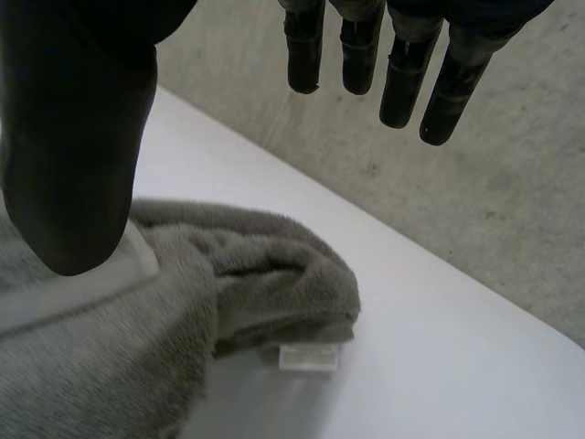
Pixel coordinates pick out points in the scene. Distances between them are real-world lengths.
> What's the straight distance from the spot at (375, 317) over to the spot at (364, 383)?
9.7 cm
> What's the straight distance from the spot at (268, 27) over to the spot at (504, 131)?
43.8 cm
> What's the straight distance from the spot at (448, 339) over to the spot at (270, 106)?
50.2 cm
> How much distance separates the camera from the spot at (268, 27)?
65.4 cm
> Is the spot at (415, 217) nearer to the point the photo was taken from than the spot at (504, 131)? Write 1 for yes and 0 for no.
0
